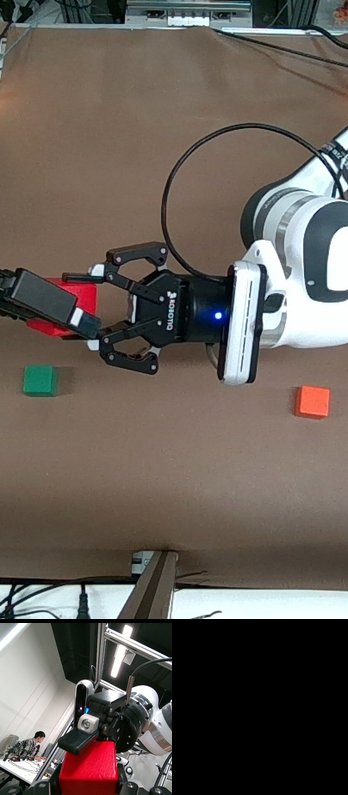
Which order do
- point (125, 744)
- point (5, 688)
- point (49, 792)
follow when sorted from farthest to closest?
1. point (5, 688)
2. point (125, 744)
3. point (49, 792)

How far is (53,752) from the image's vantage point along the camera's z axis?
47.23 inches

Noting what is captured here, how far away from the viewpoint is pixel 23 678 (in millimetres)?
3568

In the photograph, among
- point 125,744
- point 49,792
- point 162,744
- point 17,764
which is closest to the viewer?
point 49,792

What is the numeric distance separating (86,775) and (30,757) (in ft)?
9.603

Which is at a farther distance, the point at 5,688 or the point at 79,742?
the point at 5,688

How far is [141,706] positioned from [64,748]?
175 mm

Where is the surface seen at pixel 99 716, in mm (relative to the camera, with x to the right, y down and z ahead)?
(13, 8, 150)

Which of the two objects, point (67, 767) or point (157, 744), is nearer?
point (67, 767)

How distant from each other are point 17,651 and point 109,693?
11.140 feet

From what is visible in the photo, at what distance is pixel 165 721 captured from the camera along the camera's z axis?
0.291 m

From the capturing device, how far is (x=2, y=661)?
286.5 cm

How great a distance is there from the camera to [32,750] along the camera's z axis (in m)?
2.840

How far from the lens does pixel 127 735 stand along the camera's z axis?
230 mm

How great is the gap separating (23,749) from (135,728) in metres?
2.567

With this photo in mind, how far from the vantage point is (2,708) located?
3282mm

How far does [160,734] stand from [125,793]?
0.768 feet

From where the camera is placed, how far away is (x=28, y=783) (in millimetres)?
1725

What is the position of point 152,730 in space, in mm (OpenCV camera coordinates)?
(141, 45, 310)

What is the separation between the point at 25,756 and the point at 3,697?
134.5 centimetres

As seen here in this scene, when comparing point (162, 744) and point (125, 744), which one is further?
point (162, 744)

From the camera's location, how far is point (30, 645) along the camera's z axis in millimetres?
3396

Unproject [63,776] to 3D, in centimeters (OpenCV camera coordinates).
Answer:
(-1.7, 5.2, 11.7)
